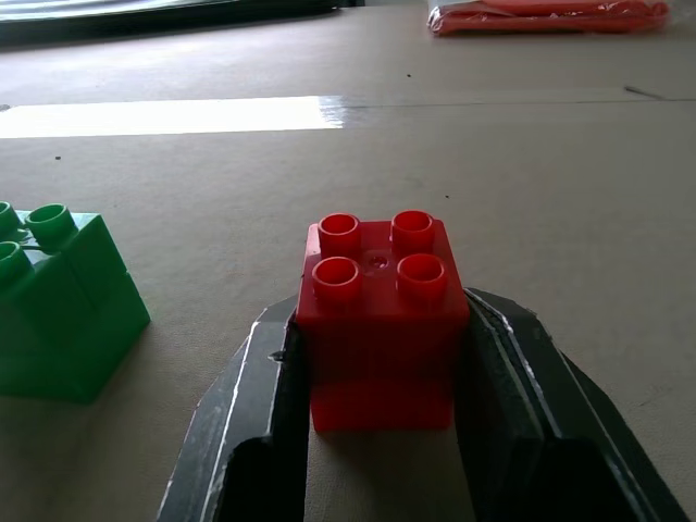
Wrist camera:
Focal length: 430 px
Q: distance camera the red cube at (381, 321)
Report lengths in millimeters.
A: 74
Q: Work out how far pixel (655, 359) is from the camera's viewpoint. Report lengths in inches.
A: 4.2
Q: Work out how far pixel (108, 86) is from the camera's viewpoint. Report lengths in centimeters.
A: 32.2
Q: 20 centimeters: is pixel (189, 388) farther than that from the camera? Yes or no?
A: no
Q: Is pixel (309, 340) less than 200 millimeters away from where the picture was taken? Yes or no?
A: yes
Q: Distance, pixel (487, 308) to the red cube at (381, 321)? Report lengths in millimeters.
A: 20
